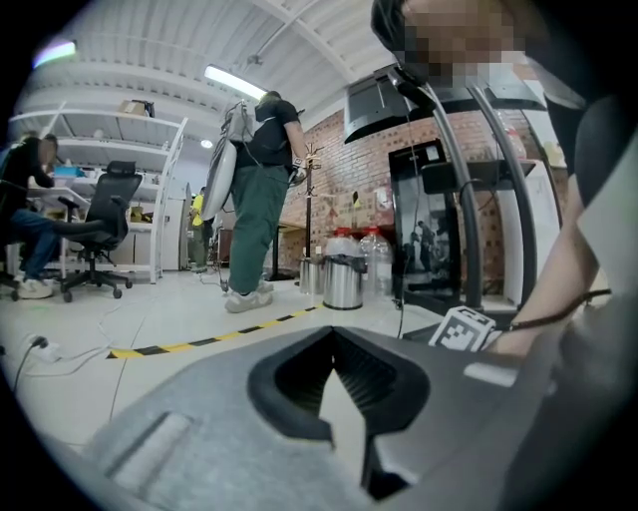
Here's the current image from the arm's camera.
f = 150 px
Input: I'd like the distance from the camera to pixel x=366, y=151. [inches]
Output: 56 inches
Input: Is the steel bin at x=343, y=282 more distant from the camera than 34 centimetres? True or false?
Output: True
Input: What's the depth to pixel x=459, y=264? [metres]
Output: 0.65 metres
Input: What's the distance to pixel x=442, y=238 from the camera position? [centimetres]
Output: 72 centimetres
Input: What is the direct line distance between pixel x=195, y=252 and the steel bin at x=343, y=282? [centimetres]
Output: 289 centimetres
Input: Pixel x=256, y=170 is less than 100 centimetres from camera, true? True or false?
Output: True
